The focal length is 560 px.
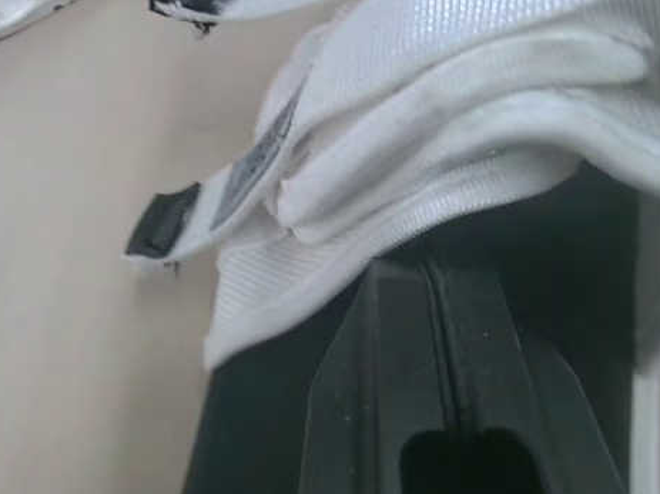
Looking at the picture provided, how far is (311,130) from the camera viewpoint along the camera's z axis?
0.326 feet

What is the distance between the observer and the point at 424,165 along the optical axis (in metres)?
0.08

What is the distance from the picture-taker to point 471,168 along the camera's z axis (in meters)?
0.08

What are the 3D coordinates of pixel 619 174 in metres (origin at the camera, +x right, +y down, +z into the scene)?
(0.038, -0.010, 0.072)

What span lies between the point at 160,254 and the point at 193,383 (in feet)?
0.12

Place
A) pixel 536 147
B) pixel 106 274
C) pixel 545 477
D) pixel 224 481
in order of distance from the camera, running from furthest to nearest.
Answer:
pixel 106 274
pixel 224 481
pixel 536 147
pixel 545 477

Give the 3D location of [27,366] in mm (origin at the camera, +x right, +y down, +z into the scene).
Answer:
(-97, 39, 190)

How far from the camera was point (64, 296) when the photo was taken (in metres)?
0.20

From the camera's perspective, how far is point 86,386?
0.18 metres

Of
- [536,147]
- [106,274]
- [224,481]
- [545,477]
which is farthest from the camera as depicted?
[106,274]

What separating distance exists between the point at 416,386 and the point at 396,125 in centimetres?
3.8

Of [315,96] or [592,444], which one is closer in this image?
[592,444]

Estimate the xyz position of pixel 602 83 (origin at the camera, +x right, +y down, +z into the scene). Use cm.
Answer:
(3.6, -2.2, 7.2)

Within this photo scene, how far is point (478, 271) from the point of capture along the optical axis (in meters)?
0.08

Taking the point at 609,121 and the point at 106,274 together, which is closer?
the point at 609,121

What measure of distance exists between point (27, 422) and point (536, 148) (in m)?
0.17

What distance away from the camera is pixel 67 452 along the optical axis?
16.7 centimetres

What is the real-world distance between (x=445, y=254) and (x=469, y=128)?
0.065 ft

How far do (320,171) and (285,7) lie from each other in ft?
0.22

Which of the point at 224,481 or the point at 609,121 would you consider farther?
the point at 224,481

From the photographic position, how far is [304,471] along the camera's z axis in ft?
0.19

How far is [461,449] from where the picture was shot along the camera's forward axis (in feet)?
0.19
